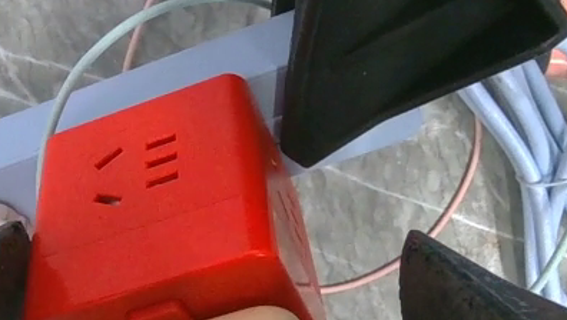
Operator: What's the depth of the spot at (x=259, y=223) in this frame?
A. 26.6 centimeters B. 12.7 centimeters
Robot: B.
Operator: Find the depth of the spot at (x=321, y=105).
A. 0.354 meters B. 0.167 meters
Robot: B.
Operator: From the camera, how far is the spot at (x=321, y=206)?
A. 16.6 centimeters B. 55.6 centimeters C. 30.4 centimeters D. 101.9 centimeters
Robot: C.
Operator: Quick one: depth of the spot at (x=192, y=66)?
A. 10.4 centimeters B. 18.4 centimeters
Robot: B.
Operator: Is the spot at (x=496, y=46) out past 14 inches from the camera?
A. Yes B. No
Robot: B.
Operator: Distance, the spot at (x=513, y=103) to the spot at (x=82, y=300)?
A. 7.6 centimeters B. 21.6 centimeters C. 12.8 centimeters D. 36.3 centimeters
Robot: B.
